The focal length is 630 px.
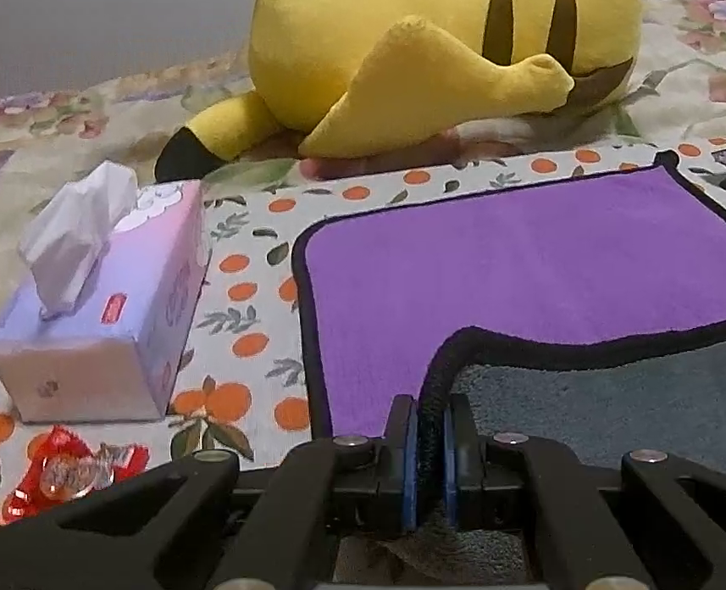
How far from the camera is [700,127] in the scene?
539mm

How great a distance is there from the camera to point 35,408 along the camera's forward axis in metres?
0.29

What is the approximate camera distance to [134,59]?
1481 millimetres

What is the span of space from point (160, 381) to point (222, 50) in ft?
4.54

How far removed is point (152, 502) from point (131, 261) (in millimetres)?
245

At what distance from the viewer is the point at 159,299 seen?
302mm

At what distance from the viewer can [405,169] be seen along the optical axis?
1.684 feet

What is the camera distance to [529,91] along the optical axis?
485mm

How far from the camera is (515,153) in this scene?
52.3 cm

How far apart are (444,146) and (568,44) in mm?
145

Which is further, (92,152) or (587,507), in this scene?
(92,152)

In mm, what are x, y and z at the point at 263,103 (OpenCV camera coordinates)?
(-99, -183, 589)

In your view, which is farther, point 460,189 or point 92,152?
point 92,152

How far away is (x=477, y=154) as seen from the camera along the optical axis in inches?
20.39

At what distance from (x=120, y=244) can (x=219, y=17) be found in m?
1.32

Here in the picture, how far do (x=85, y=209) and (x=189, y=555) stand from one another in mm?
240

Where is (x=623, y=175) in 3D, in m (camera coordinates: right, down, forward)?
(0.194, -0.089, 0.438)

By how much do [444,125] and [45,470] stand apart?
0.39 meters

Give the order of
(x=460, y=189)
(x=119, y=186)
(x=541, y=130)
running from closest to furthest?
(x=119, y=186)
(x=460, y=189)
(x=541, y=130)

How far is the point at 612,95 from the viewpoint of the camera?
1.819ft

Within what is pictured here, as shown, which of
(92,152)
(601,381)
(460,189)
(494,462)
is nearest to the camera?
(494,462)

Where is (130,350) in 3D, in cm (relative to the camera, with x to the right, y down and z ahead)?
(-10.6, 2.6, 27.2)
